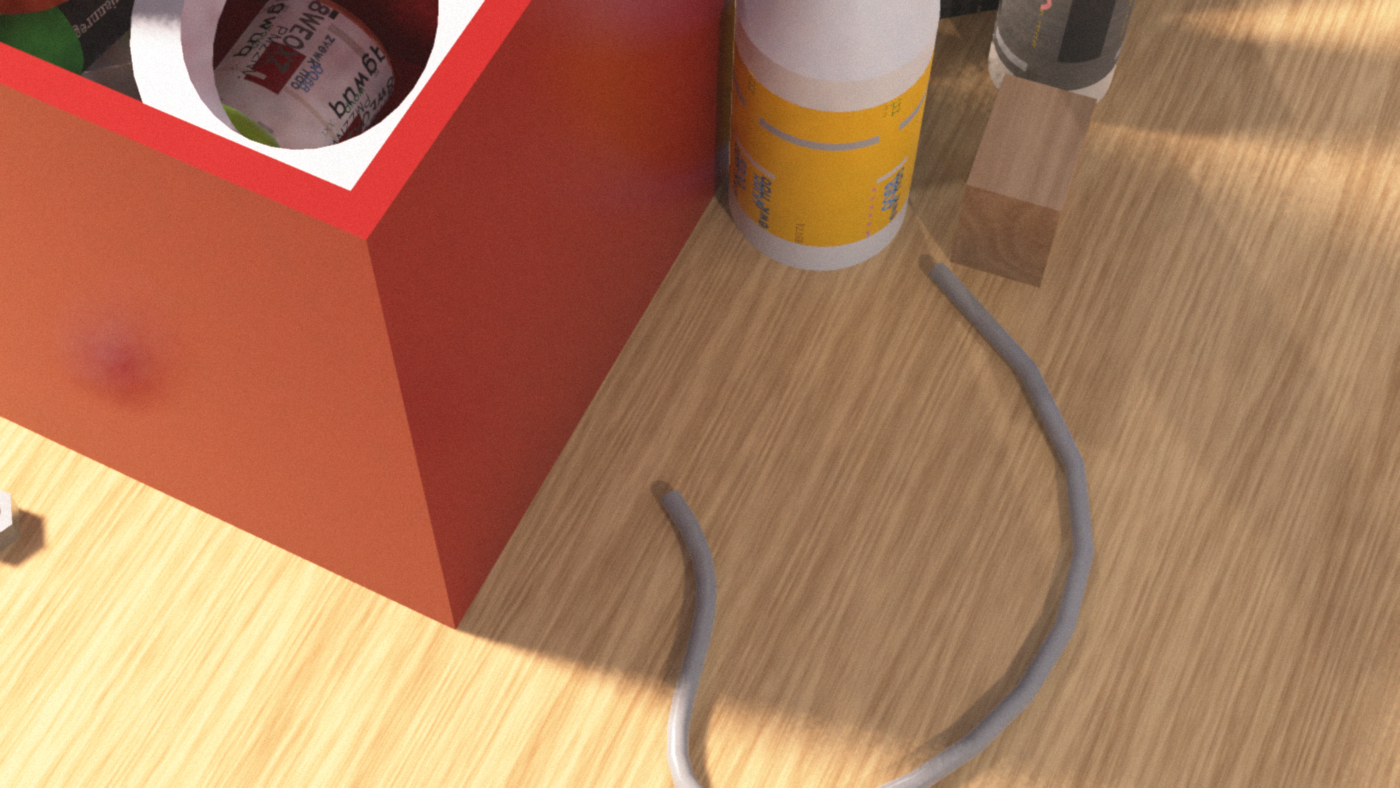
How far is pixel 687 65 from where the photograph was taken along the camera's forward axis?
642 millimetres

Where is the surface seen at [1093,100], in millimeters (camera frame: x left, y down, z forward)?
(-134, -100, 702)

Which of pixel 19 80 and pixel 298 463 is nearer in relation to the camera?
pixel 19 80

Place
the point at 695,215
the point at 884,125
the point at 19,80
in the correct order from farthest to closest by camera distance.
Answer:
the point at 695,215, the point at 884,125, the point at 19,80

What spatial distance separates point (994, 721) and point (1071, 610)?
4.6cm

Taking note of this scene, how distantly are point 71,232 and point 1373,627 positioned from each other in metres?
0.41

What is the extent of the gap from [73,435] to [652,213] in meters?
0.20

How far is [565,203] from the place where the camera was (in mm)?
584

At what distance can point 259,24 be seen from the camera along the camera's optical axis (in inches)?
27.88

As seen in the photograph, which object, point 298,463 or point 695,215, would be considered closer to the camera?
point 298,463

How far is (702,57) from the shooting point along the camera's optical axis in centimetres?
65.4

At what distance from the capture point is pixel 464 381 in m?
0.56

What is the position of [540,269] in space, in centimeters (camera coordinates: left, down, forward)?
(4.5, -3.5, 58.7)

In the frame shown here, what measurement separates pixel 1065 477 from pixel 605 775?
0.598 feet

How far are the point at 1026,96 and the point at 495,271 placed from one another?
23.5 centimetres

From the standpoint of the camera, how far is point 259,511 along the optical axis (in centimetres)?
64.6

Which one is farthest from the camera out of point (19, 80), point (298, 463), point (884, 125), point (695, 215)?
point (695, 215)

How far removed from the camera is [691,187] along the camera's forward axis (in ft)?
2.31

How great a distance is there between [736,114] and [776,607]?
0.16 m

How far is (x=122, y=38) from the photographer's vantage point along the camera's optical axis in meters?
0.73

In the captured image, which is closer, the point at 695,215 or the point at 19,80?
the point at 19,80

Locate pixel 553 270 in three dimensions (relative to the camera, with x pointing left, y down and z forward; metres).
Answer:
(0.043, -0.036, 0.598)

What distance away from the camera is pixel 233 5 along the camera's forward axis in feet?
2.54
